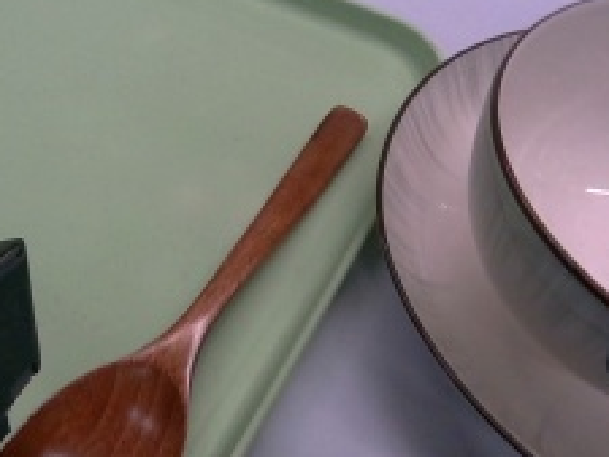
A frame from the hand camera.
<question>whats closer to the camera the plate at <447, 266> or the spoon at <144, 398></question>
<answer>spoon</answer>
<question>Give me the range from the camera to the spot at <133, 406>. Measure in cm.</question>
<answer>14.3</answer>
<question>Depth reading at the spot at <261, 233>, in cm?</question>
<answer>18.9</answer>
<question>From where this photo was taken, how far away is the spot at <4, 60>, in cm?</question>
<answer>23.2</answer>
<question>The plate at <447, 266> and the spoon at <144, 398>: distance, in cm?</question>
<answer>10.1</answer>
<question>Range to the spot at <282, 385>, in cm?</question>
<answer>17.4</answer>
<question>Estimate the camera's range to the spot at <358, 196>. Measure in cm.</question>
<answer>20.9</answer>
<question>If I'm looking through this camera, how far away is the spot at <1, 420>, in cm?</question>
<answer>7.8</answer>
